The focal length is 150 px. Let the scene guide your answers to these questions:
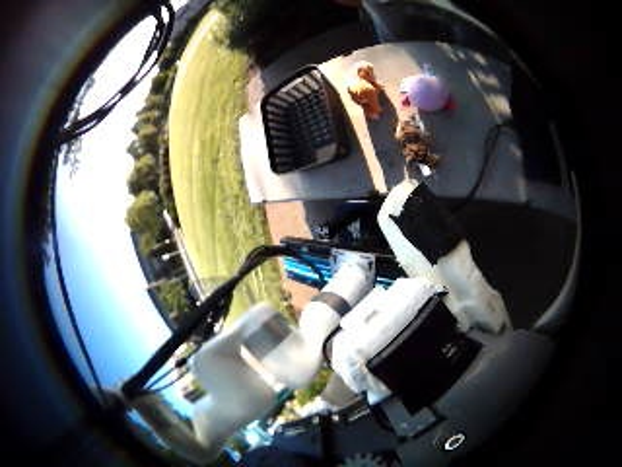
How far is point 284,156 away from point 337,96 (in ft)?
1.056

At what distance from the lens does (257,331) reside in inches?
8.50

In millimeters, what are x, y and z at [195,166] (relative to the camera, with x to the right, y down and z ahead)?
(-2966, -1637, 3035)

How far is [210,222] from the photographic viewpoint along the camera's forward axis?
319.0cm

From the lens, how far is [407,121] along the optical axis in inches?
11.84

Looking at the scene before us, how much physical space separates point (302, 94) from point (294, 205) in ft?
3.355

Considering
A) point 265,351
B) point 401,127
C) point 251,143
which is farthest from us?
point 251,143

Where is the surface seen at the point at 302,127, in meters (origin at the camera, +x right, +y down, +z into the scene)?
(-0.032, -0.438, 0.557)

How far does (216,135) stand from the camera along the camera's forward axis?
1.999m

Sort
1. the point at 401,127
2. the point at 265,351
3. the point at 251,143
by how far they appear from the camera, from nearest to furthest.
the point at 265,351, the point at 401,127, the point at 251,143

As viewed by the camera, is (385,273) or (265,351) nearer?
(265,351)

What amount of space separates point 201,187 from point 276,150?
3.615m

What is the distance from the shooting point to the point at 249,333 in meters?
0.213

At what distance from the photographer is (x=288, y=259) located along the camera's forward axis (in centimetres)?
58.7

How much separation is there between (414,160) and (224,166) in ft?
8.230

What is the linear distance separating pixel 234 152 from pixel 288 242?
190.8 cm

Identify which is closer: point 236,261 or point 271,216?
point 271,216

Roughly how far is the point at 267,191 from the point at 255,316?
0.707m

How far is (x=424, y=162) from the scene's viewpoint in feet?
1.012

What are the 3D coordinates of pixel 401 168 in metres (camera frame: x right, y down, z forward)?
(0.299, -0.199, 0.412)

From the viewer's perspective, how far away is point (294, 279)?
0.612 m

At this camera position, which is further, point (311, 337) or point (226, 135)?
point (226, 135)

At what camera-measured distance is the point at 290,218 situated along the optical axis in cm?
153.4
